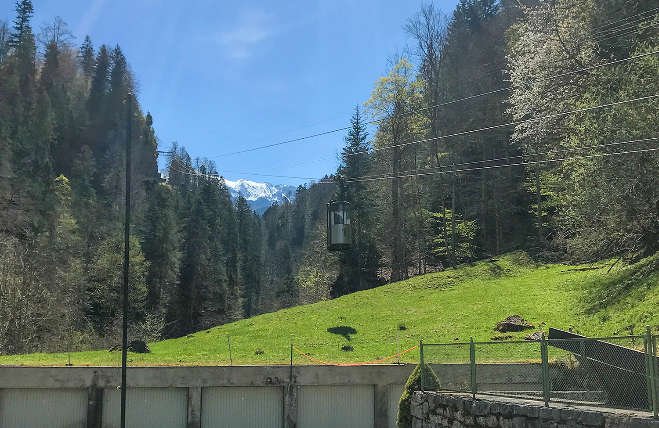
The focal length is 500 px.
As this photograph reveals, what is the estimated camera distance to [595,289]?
845 inches

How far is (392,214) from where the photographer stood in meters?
47.6

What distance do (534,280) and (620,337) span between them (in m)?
25.2

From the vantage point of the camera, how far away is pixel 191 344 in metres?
26.2

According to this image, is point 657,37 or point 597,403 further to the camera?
point 657,37

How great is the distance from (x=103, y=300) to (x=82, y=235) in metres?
12.6

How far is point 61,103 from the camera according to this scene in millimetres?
75688

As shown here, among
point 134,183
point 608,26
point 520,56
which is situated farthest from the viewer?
point 134,183

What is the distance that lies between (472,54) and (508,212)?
1803cm

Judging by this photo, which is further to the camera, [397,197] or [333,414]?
[397,197]

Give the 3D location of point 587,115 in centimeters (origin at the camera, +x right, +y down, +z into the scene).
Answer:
(1078, -411, 2080)

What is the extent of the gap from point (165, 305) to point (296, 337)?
129 ft

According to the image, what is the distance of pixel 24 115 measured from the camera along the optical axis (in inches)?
2734

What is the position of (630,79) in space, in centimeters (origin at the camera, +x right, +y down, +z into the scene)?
(1168, -524, 1933)

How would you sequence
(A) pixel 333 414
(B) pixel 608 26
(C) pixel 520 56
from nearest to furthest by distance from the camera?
(A) pixel 333 414
(B) pixel 608 26
(C) pixel 520 56

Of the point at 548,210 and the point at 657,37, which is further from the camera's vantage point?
the point at 548,210

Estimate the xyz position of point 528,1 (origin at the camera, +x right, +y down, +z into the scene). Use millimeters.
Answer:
(19036, -20274, 47562)

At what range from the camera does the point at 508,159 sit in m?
46.2

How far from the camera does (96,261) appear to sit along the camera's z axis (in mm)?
46531

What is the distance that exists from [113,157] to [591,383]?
267 feet

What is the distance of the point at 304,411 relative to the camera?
17.6 meters

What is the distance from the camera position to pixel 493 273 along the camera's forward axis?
35.1 meters

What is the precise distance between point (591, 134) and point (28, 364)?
907 inches
